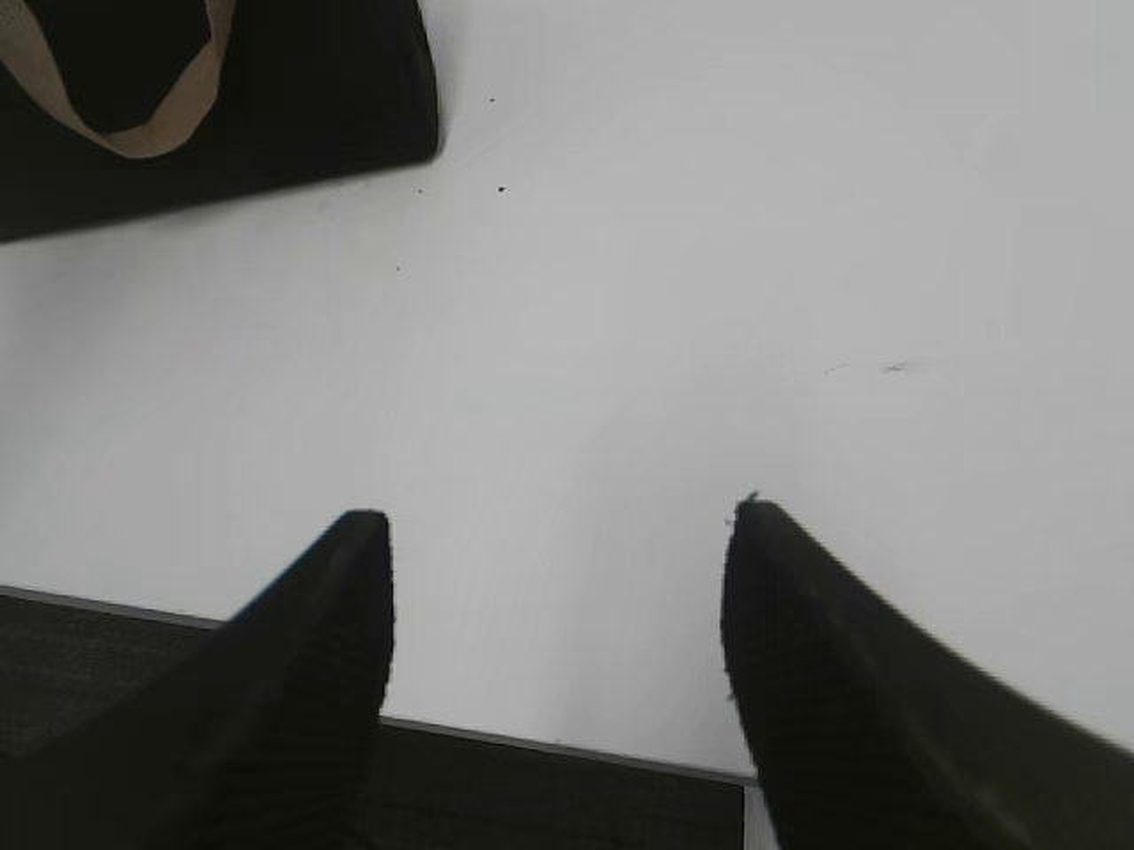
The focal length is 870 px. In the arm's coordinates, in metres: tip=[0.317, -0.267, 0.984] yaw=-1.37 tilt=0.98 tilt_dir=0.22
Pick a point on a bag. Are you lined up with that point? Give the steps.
Bag: at (268, 91)
Going straight down, the gripper lands at: (576, 786)
Error right in the image ~ -0.133 m
Error up in the image ~ 0.288 m
Image right, in the arm's axes = (cos(yaw), sin(yaw)) = (cos(-1.37), sin(-1.37)) = (0.199, -0.980)
Image up, in the arm's axes = (-sin(yaw), cos(yaw)) = (0.980, 0.199)
Move = error right * image right + error up * image up = -0.133 * (0.199, -0.980) + 0.288 * (0.980, 0.199) = (0.256, 0.188) m
Target = tip + move = (0.317, -0.267) + (0.256, 0.188) = (0.573, -0.079) m
Length of the move = sqrt(0.256**2 + 0.188**2) = 0.318 m
Lined up (within 0.02 m)? 0.318 >= 0.02, so no
